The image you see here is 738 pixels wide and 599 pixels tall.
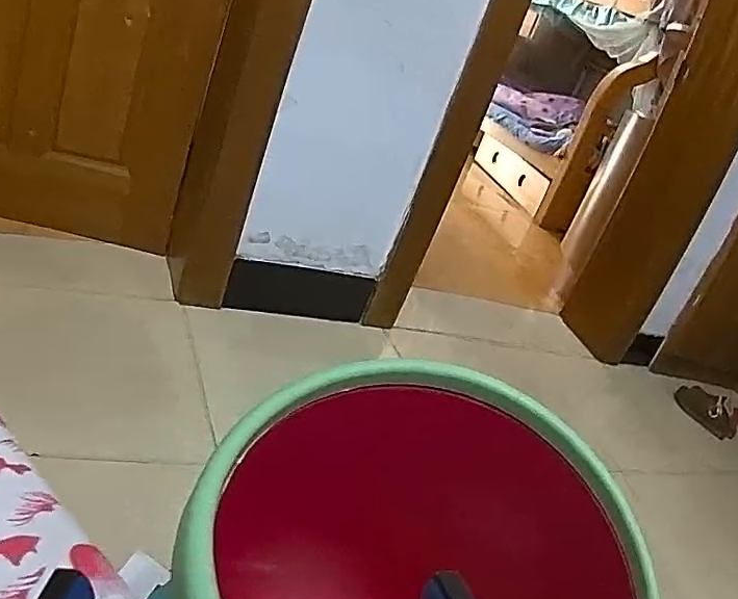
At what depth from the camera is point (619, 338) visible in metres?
2.007

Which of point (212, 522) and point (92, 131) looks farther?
point (92, 131)

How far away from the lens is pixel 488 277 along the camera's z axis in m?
2.258

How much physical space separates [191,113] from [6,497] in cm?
129.7

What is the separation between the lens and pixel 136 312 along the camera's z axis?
128.4cm

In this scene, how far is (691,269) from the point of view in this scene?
1945mm

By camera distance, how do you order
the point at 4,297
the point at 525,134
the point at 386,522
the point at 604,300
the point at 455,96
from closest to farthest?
the point at 386,522, the point at 4,297, the point at 455,96, the point at 604,300, the point at 525,134

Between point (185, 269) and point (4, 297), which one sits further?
point (185, 269)

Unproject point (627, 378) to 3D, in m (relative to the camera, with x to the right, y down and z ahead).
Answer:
(0.860, 0.227, 1.995)

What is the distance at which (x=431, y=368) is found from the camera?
1.144 ft

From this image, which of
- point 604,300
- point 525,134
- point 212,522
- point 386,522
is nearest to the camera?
point 212,522

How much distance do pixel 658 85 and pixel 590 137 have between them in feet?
1.639

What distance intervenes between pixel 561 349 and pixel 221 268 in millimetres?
1130

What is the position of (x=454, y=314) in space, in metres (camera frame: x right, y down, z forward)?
(0.250, 0.040, 1.869)

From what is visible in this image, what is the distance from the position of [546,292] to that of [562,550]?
6.921 ft

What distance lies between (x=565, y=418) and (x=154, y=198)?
45.48 inches

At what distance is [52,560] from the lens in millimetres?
170

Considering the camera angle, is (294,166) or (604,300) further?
(604,300)

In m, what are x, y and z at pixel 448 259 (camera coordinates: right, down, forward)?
(0.281, -0.146, 2.267)

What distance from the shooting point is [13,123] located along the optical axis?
1.319 m

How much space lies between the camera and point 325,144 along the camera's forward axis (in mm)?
1299

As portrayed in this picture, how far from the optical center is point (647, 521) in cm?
133.3

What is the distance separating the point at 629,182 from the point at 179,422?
1.616m
